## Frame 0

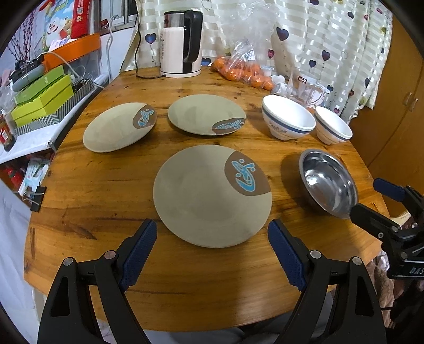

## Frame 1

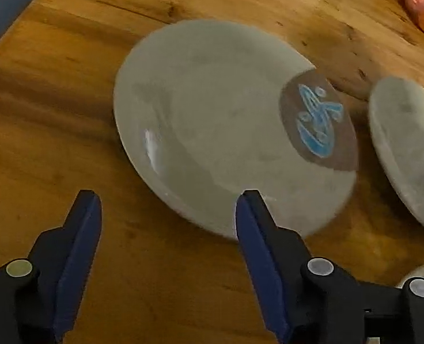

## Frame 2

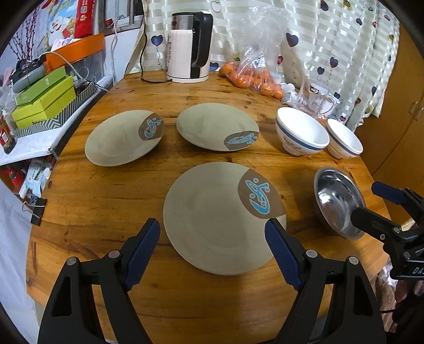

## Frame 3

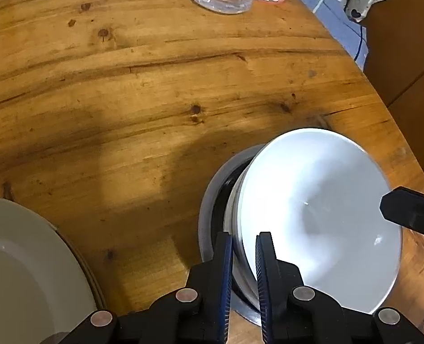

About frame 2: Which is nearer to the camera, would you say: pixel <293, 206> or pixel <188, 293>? pixel <188, 293>
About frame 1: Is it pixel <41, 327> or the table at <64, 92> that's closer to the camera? pixel <41, 327>
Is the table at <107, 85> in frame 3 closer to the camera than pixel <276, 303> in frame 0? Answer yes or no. no
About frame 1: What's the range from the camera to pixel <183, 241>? 17.1 cm
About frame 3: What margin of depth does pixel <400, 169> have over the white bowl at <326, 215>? 10.8 cm
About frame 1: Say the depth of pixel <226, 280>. 17.0 cm
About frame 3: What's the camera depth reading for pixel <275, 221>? 15.8 cm
